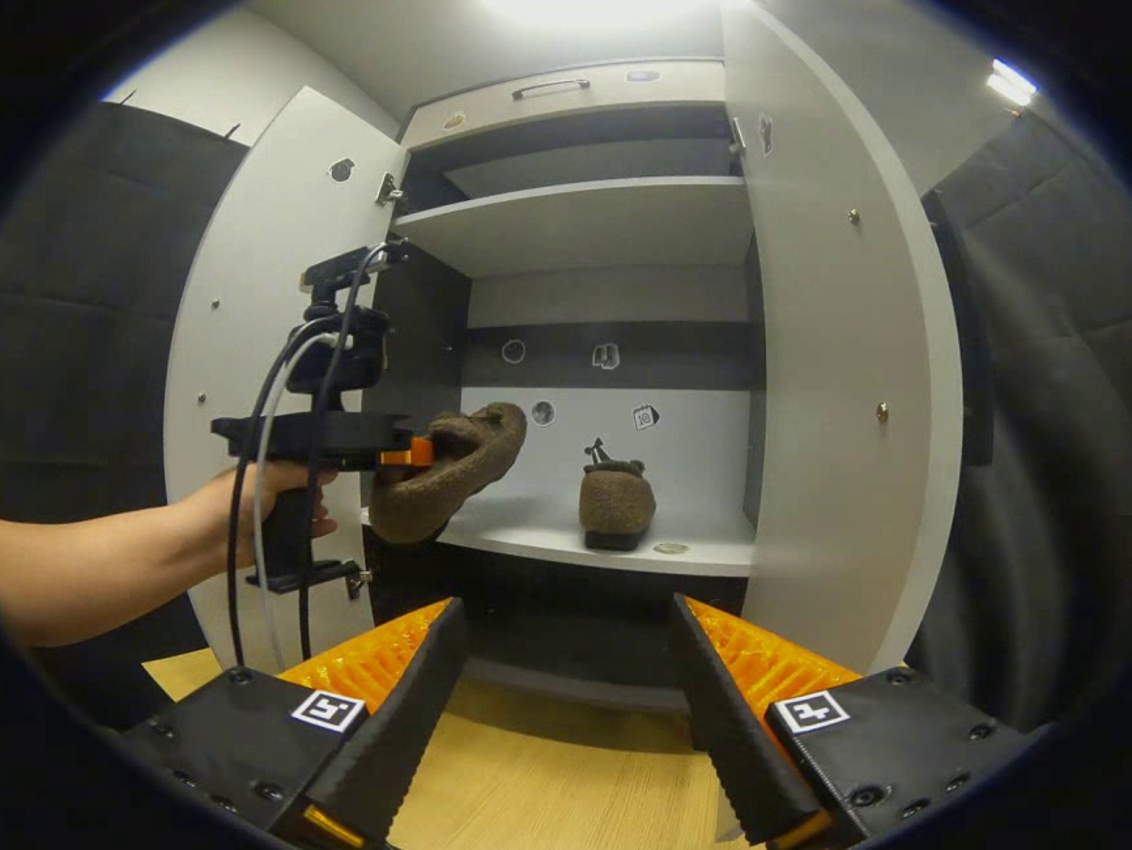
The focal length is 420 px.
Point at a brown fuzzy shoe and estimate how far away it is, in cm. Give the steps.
Location: (617, 497)
Endpoints: (579, 495), (652, 495)
Span in pixels = 652 - 579 = 73 px
Actual span ≈ 7.5 cm
Depth = focal length * actual span / span in pixels = 420 * 7.5 / 73 = 43.2 cm
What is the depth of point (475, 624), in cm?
52.0
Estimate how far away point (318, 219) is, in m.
0.347
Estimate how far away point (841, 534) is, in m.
0.159
